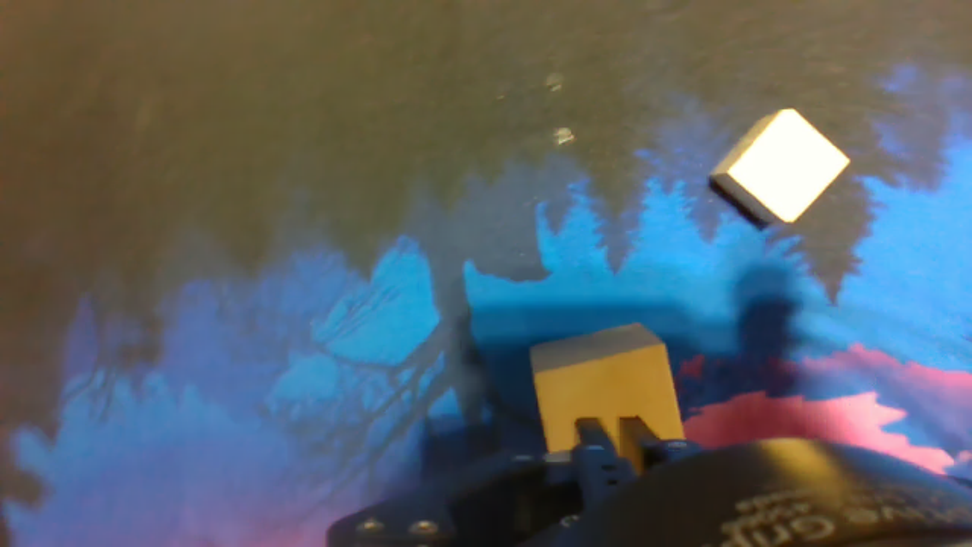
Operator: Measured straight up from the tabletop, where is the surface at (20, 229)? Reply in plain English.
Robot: It's 0.0 centimeters up.
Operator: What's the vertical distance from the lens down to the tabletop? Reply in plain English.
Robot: It's 28.9 centimeters up.
